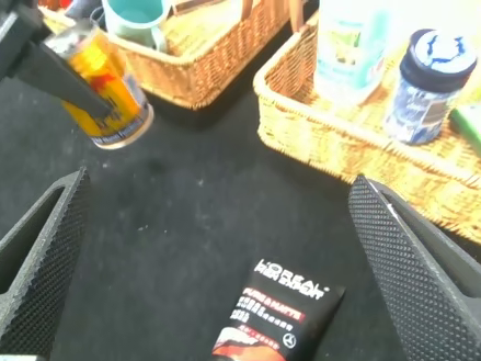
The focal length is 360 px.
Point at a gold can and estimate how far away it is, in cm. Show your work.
Position in the image: (80, 44)
Edges: (61, 33), (131, 141)
Size in the image = sqrt((131 - 61)^2 + (141 - 33)^2) = 129 px
Physical size: about 10.0 cm
Distance = focal length * physical size / size in the image = 360 * 10.0 / 129 = 27.9 cm
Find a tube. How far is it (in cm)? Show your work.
Position in the image: (287, 305)
Edges: (230, 316), (304, 353)
Size in the image = sqrt((304 - 230)^2 + (353 - 316)^2) = 83 px
Physical size: about 5.6 cm
Distance = focal length * physical size / size in the image = 360 * 5.6 / 83 = 24.3 cm
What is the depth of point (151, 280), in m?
0.319
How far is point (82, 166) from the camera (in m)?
0.417
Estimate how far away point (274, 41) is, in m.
0.460
